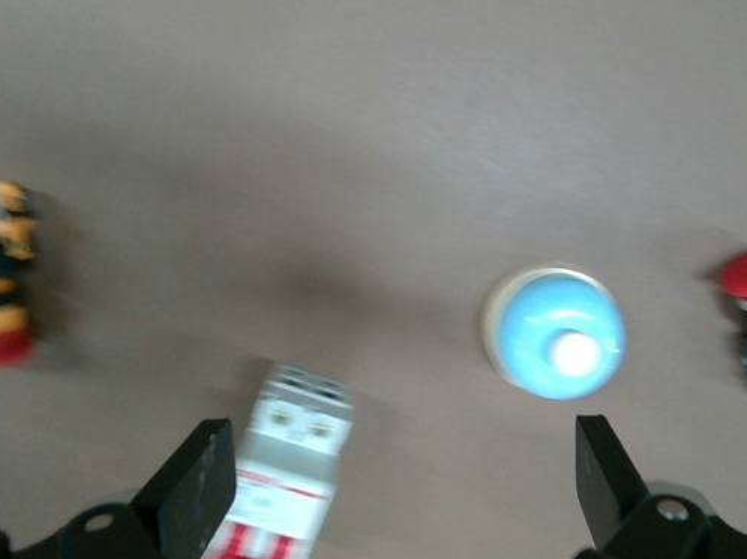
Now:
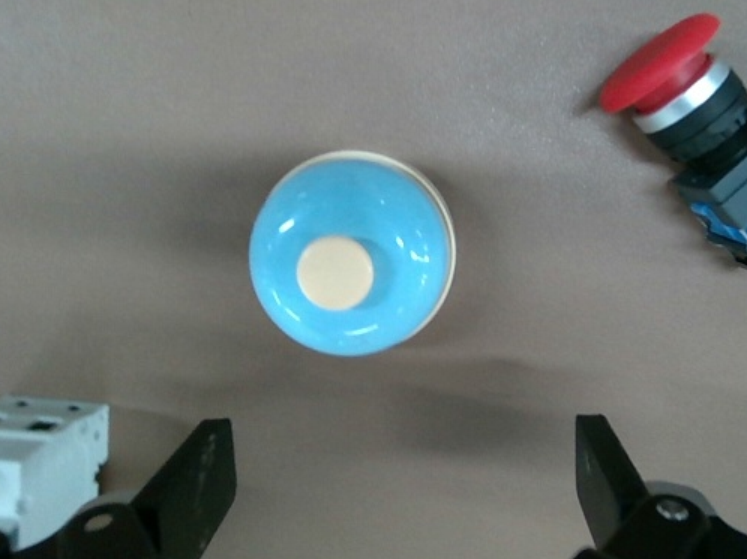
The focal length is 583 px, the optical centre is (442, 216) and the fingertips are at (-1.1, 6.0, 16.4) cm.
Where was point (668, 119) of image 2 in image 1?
out of view
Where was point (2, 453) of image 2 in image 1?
[322, 410]
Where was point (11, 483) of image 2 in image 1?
[336, 432]
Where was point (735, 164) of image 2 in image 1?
out of view
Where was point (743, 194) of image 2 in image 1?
out of view
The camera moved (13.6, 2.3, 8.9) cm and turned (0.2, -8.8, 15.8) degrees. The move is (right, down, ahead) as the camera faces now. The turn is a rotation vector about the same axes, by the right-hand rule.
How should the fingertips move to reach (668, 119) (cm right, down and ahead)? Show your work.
Match in image 1: out of view, so can't triangulate
Estimated depth ≈ 15.7 cm
Right of the camera = (x − centre x) × depth ÷ focal length = (668 − 442) × 15.7 ÷ 583 = 6.1 cm
Down from the camera = (y − centre y) × depth ÷ focal length = (119 − 216) × 15.7 ÷ 583 = -2.6 cm
From the fingertips = (right, down, depth) − fingertips = (6.1, -2.6, 15.7) − (-1.1, 6.0, 16.4) = (7.2, -8.6, -0.7) cm
If I closed now, would that point be between the fingertips? no
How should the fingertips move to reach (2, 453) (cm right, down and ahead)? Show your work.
Match in image 1: (322, 410)
Lens distortion: small
With the camera's turn undone = (322, 410) rotated by (-0.2, 8.8, -15.8) degrees = (469, 423)
Shift in x = 469 − 2 = 467 px
Pixels from centre = 469 − 442 = 27 px
Depth = (focal length × move right − pixels from centre × move ahead) ÷ shift = (583 × 13.6 − 27 × 8.9) ÷ 467 = (7928.8 − 240.3) ÷ 467 = 7688.5 ÷ 467 = 16.5 cm
Right of the camera ≈ -12.6 cm
Down from the camera ≈ 6.8 cm
From the fingertips = (right, down, depth) − fingertips = (-12.6, 6.8, 16.5) − (-1.1, 6.0, 16.4) = (-11.5, 0.8, 0.1) cm
If I closed now, would that point be between the fingertips? no
